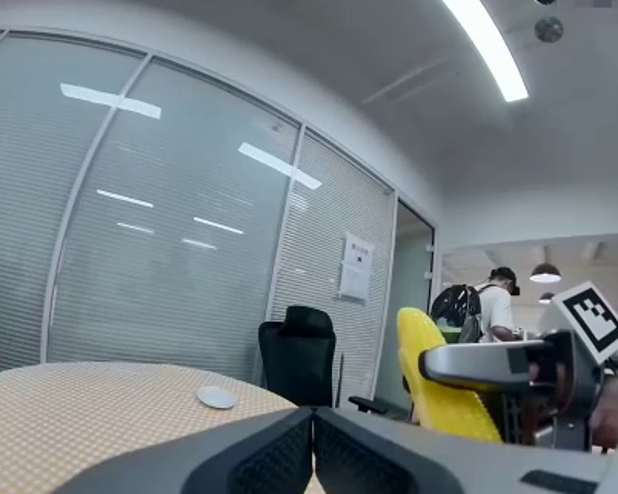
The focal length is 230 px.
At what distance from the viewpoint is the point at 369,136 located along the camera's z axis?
83.03 inches

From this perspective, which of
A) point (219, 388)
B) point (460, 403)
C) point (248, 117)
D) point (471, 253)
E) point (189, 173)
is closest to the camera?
point (460, 403)

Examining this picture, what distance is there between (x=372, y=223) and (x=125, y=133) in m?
1.769

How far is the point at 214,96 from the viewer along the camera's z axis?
1276mm

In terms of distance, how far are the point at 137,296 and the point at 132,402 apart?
0.570m

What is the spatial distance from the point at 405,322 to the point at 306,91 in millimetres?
2009

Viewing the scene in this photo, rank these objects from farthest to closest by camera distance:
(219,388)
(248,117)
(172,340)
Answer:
(248,117) > (172,340) > (219,388)

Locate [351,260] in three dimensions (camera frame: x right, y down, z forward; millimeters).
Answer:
(311, 97, 1701)

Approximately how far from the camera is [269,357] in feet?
3.484

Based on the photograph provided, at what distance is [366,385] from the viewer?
1.643m

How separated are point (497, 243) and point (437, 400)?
2.874 metres

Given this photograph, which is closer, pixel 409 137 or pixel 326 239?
pixel 326 239

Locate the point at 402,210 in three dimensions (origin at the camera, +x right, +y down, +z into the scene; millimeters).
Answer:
(964, -405, 2379)

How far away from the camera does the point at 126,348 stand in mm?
812

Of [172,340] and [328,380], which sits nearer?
[172,340]

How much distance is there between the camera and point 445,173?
2.990m

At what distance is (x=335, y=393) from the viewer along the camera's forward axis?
1.400 meters

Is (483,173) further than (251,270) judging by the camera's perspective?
Yes

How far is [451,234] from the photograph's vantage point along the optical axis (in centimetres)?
265.7

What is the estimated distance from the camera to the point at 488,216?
93.32 inches

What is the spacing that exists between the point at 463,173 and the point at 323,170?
225.5 centimetres

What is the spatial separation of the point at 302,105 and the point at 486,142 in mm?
2551

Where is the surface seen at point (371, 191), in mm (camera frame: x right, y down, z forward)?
(527, -482, 1985)
